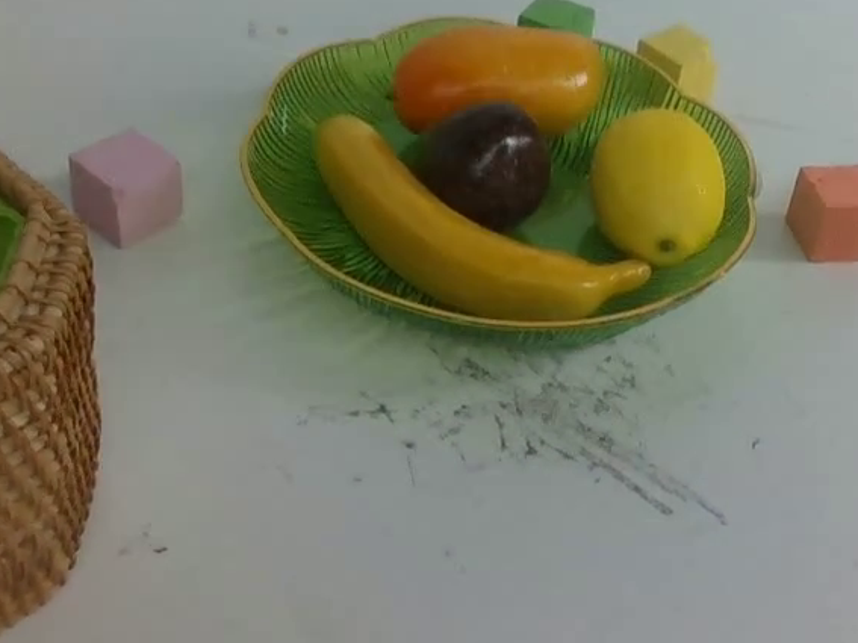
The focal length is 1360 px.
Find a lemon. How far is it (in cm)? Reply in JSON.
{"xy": [655, 158], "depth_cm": 62.8}
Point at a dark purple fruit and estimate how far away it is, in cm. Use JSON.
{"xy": [481, 168], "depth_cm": 61.9}
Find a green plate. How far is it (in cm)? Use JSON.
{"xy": [333, 82], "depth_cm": 69.9}
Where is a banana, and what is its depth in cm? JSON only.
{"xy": [515, 282], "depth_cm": 58.6}
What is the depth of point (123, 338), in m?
0.573
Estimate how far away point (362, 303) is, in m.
0.576
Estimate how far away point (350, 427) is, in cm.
55.3
